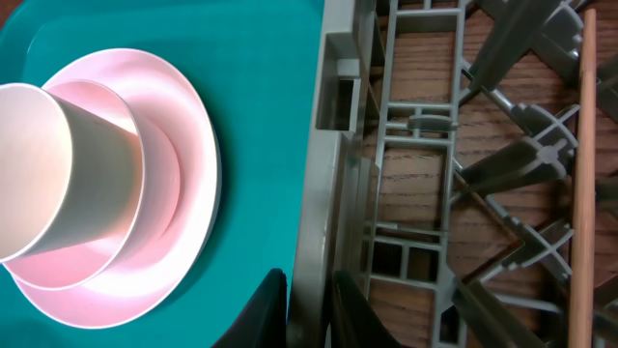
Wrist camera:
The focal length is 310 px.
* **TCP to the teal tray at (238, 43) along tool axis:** 0.16 metres
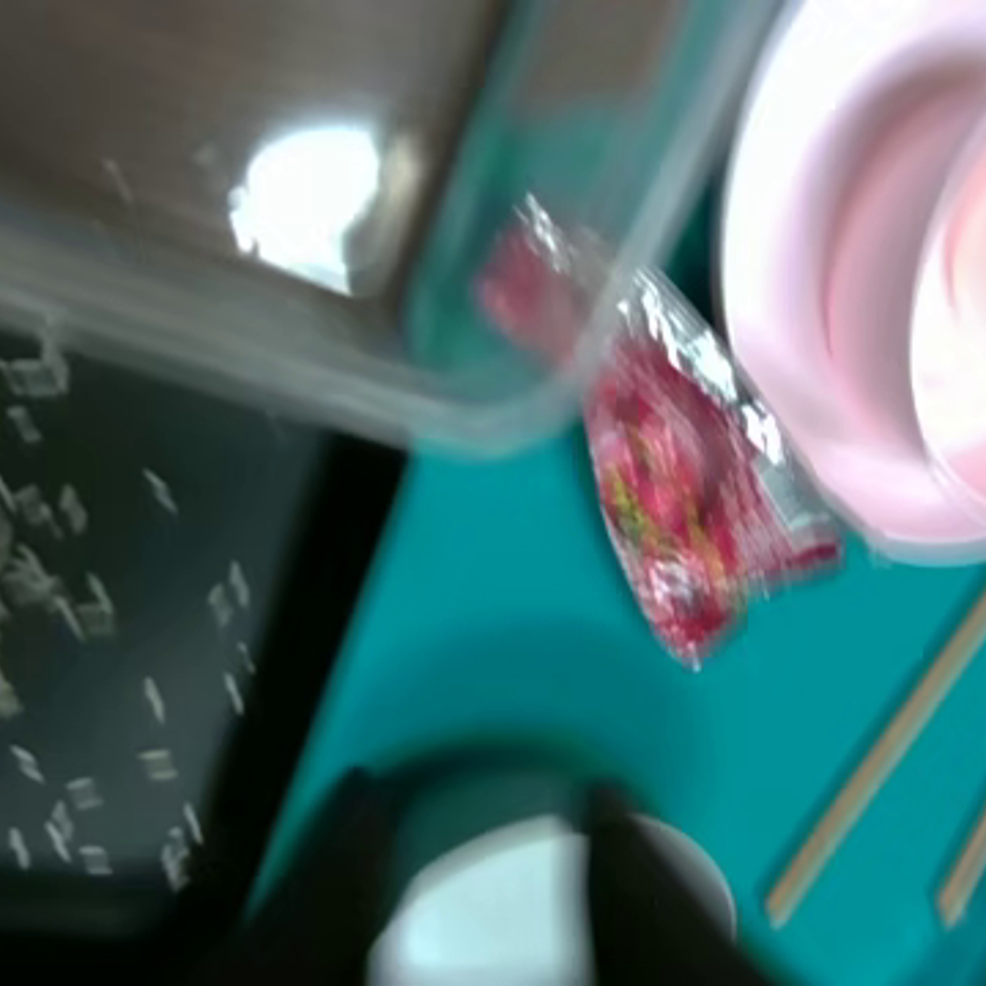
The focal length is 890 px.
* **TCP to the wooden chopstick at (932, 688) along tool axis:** 0.18 metres
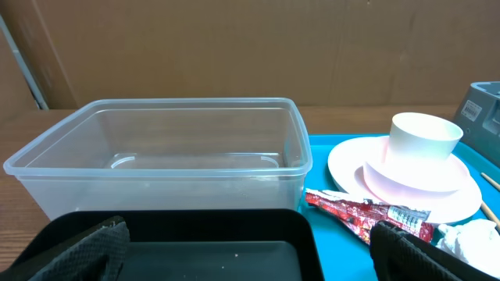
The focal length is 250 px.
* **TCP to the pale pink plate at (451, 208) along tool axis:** 0.15 metres
